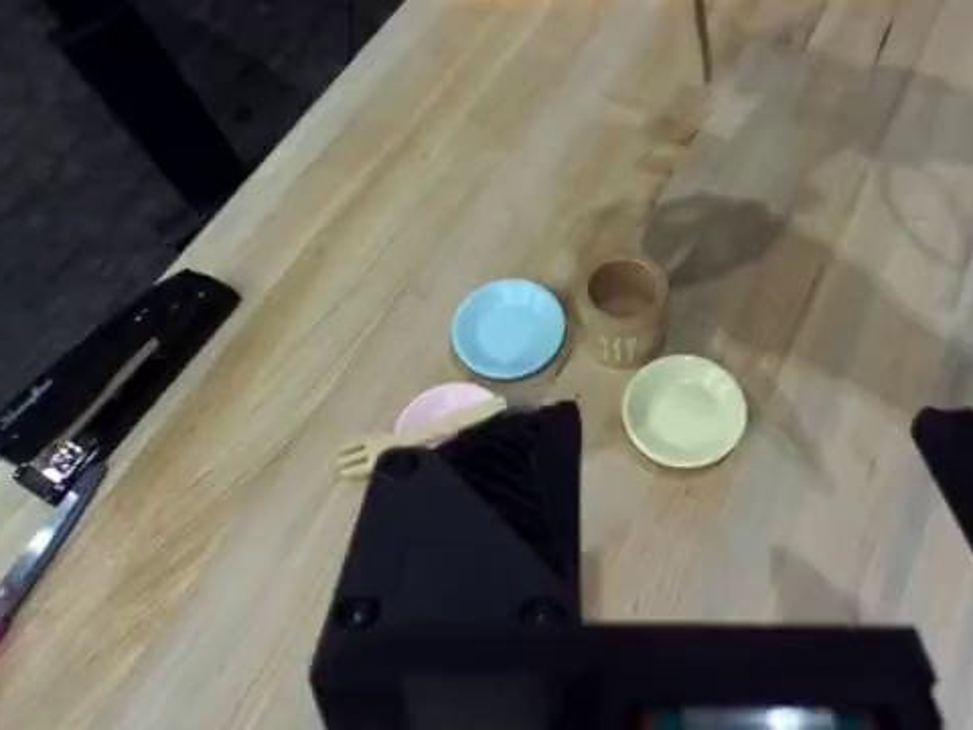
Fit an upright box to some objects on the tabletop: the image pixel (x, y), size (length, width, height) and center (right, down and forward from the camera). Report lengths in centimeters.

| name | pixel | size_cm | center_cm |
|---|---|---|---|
| brown cup | [621, 301] | [5.7, 5.7, 5.7] | [8.9, -3.2, 48.5] |

